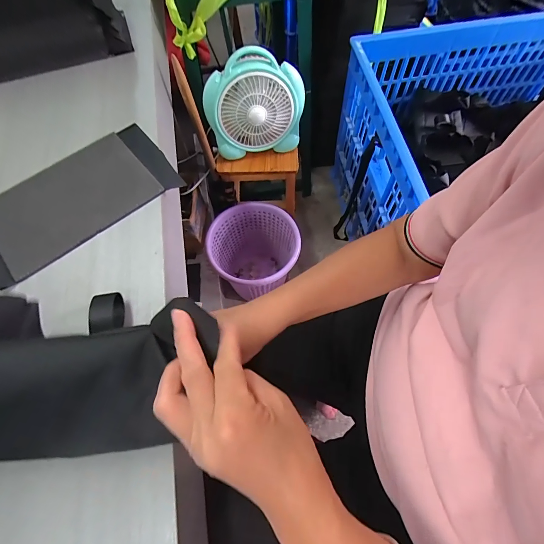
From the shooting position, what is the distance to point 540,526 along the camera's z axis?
0.188 m

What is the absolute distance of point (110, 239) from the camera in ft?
1.418

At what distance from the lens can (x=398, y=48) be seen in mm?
847

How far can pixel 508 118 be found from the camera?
995 mm

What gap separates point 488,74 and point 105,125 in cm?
106.9

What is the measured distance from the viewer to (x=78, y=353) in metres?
0.261

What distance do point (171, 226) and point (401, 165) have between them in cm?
49.7

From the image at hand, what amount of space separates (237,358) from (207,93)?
0.710 meters

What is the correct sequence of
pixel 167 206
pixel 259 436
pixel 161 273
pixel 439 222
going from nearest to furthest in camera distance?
pixel 259 436
pixel 439 222
pixel 161 273
pixel 167 206

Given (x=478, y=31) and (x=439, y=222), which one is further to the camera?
(x=478, y=31)

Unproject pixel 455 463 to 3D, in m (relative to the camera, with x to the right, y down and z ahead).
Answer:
(0.152, 0.159, 0.268)

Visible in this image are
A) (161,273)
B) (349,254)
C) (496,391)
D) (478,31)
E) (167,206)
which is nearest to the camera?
(496,391)

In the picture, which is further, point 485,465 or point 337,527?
point 485,465

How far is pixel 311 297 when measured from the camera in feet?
1.088

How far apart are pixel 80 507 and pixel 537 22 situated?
1.384 m

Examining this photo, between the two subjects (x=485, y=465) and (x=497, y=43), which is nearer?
(x=485, y=465)

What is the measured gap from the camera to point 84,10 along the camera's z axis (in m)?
0.517

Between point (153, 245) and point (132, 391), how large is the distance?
21.5 centimetres

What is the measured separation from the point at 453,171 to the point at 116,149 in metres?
0.883

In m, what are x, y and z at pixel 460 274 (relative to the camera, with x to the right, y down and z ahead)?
(0.158, 0.002, 0.270)

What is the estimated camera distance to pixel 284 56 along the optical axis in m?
1.543

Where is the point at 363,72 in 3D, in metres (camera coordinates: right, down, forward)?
(0.232, -0.508, 0.822)

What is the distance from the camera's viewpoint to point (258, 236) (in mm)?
1137
